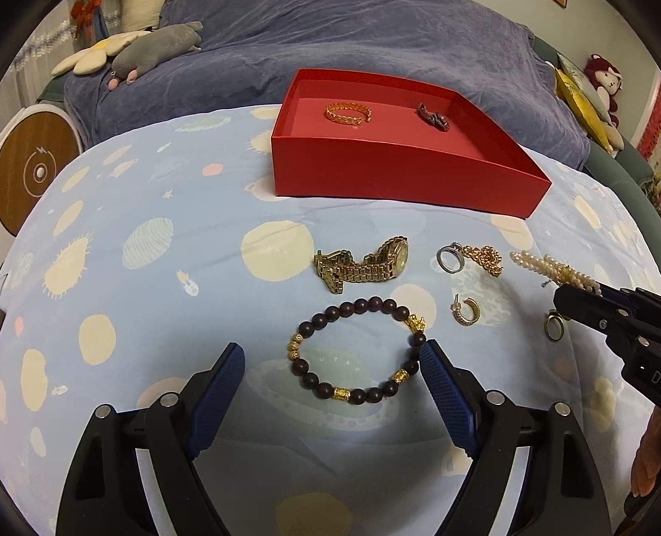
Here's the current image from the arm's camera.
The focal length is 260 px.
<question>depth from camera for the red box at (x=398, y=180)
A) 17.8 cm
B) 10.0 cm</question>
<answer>A</answer>
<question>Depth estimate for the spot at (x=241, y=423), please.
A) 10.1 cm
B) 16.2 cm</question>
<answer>A</answer>
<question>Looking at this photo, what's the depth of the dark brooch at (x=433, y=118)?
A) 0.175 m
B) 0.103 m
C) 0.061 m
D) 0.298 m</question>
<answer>D</answer>
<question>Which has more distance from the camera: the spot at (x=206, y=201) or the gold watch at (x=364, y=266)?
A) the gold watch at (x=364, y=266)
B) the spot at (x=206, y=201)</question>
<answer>B</answer>
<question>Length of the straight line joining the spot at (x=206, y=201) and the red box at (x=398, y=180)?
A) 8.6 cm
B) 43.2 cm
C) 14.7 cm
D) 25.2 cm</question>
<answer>C</answer>
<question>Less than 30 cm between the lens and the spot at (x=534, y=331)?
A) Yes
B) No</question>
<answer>A</answer>
